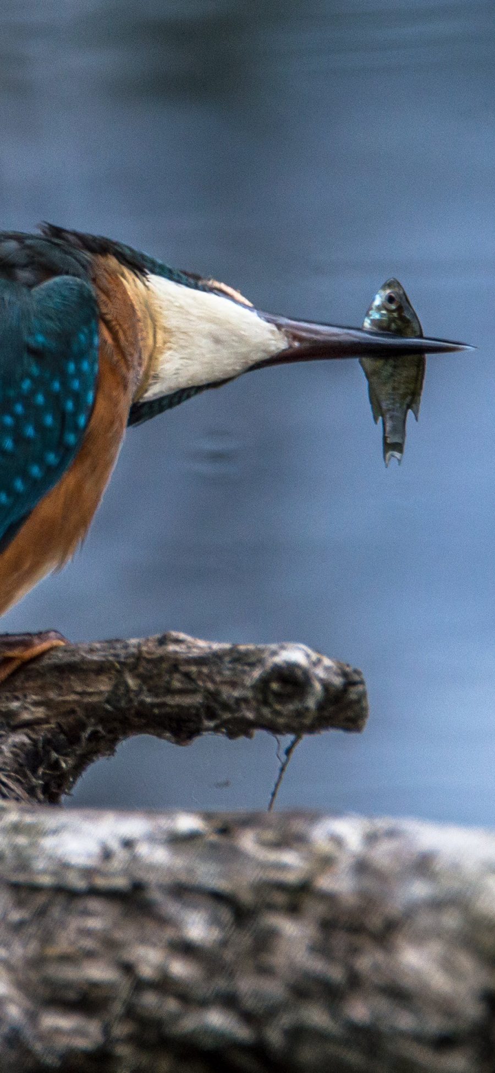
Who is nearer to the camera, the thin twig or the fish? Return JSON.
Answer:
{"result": "thin twig"}
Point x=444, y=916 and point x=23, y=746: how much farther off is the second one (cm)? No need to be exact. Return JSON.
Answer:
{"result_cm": 9}
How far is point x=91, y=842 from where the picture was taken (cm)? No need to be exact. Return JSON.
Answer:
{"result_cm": 22}
